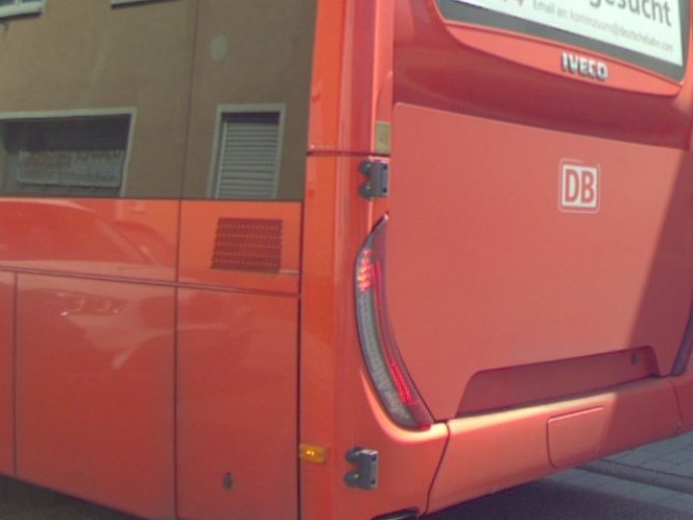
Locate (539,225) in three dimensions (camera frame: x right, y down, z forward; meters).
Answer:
(0.66, -0.11, 3.55)

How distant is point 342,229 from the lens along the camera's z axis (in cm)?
328

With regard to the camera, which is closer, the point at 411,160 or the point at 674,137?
the point at 411,160

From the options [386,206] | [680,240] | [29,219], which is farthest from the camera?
[29,219]

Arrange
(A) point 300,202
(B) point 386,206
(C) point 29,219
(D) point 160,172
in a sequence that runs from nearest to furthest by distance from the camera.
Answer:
1. (B) point 386,206
2. (A) point 300,202
3. (D) point 160,172
4. (C) point 29,219

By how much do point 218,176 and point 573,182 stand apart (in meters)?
1.22

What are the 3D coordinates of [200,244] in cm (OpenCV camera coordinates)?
(-48, -6, 378)

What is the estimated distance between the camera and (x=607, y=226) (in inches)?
152

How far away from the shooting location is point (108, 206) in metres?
4.21

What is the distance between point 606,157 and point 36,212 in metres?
2.32

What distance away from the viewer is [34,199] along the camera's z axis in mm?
4578

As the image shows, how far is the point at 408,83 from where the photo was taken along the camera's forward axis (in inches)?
125

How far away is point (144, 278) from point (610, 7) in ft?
6.44

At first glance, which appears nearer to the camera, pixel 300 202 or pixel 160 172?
pixel 300 202

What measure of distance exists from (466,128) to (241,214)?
2.70ft

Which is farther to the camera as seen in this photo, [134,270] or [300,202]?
[134,270]

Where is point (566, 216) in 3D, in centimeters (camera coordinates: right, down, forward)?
(78, -14, 367)

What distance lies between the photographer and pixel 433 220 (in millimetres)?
3213

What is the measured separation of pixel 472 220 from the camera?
131 inches

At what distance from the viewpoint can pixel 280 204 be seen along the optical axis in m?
3.48

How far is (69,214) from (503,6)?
1956 mm

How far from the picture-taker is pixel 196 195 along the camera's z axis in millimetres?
3811

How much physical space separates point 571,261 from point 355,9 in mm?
1184
